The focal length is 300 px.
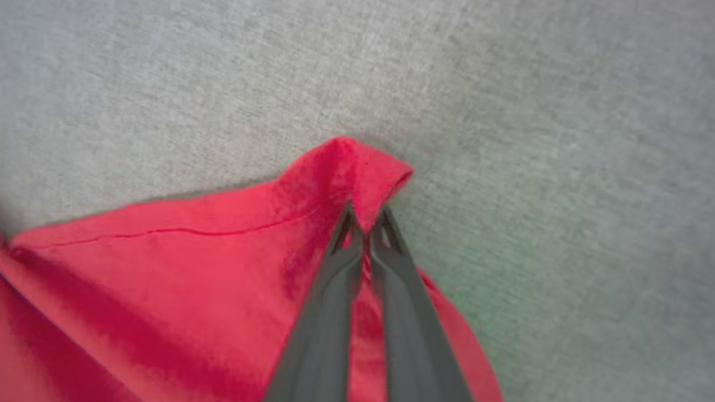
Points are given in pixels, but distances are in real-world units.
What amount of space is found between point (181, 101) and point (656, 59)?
0.519ft

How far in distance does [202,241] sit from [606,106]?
146 mm

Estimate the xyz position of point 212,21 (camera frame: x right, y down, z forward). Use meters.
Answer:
(-0.051, -0.064, 0.104)

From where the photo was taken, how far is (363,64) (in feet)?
0.321

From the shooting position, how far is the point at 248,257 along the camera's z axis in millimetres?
113

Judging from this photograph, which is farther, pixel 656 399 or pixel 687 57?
pixel 656 399

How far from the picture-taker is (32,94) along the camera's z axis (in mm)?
124

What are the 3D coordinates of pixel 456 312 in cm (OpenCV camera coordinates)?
(3.5, 3.9, 10.7)

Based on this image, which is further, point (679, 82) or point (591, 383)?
point (591, 383)

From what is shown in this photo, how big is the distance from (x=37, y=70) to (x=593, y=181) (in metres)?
0.219

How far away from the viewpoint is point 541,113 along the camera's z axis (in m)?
0.092

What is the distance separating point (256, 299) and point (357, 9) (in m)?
0.108

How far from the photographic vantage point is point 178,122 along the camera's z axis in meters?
0.113

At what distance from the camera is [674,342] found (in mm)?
99

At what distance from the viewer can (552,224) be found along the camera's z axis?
0.097 metres

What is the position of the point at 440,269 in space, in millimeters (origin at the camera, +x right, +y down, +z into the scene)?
(29, 24, 107)

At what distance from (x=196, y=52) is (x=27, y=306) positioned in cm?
14.7

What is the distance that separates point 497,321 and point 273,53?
123mm

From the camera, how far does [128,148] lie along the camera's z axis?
0.119 meters

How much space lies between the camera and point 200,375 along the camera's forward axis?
12.6 centimetres
